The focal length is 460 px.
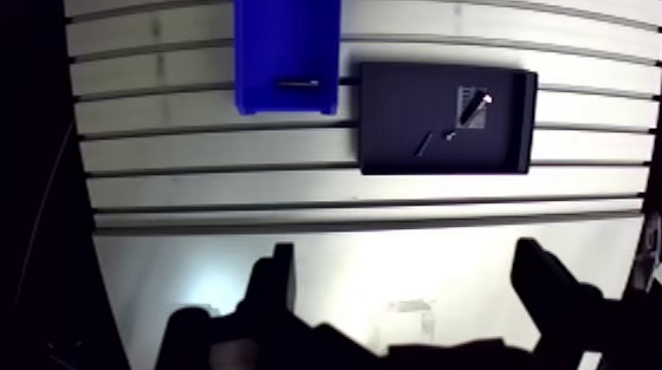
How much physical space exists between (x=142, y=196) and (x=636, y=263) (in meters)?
0.744

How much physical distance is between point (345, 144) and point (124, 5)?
1.027 feet

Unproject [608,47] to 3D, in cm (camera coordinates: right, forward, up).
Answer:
(36.6, 49.9, 18.4)

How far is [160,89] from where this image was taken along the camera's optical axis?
503mm

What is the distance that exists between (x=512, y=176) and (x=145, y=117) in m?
0.462

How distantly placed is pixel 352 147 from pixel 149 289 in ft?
1.081

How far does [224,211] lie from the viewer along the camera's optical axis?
553 mm

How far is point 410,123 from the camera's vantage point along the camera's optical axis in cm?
51.9

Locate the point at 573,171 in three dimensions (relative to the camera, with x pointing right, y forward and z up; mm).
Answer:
(331, 555, 20)

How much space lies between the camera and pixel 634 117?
532mm

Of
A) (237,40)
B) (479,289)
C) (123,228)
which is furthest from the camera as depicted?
(479,289)

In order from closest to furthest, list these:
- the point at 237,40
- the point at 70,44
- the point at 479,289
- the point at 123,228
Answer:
1. the point at 237,40
2. the point at 70,44
3. the point at 123,228
4. the point at 479,289

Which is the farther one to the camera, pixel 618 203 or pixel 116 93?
pixel 618 203

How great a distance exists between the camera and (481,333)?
0.618 meters

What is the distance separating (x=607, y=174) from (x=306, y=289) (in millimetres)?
452

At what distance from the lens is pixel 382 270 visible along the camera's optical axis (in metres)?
0.574

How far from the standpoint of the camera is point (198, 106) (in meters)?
0.506

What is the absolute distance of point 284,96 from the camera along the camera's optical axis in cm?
48.8

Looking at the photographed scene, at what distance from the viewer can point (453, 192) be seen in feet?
1.824

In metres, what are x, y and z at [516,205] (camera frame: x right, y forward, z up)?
(0.246, 0.568, -0.025)

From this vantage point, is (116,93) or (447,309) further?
(447,309)

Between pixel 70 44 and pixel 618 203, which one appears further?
pixel 618 203

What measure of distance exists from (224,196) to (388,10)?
0.294 metres
